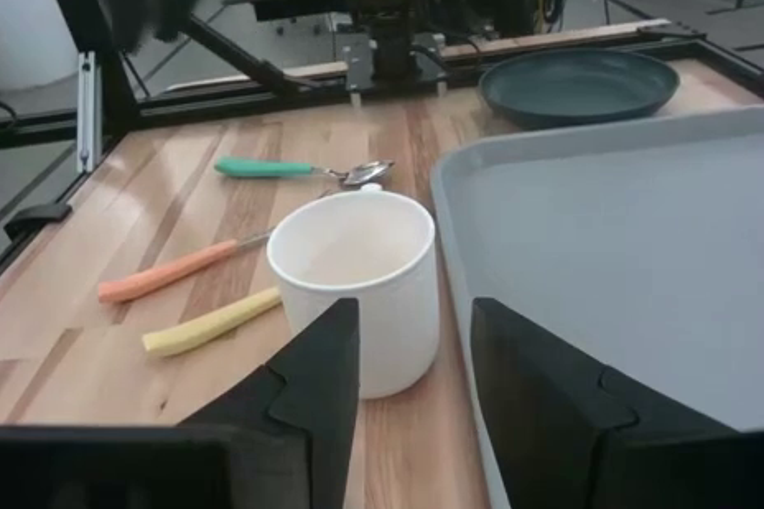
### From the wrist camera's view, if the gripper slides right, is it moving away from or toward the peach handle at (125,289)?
away from

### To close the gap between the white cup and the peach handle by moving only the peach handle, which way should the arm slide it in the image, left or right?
right

